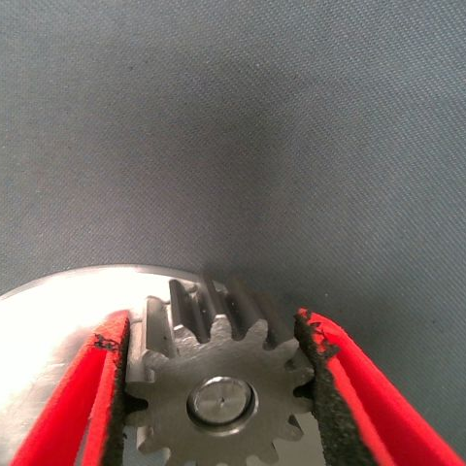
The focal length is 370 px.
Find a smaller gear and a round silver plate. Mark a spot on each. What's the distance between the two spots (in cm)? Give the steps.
Smaller gear: at (220, 389), depth ~ 7.9 cm
Round silver plate: at (13, 369), depth ~ 10.7 cm
Offset in the image plane ~ 5.7 cm
Depth offset = 10.7 - 7.9 = 2.8 cm
Distance = sqrt(offset in the image plane**2 + depth offset**2) = sqrt(5.7**2 + 2.8**2) = 6.4 cm
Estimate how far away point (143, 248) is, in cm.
10.8
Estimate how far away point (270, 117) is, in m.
0.10
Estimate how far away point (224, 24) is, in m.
0.10
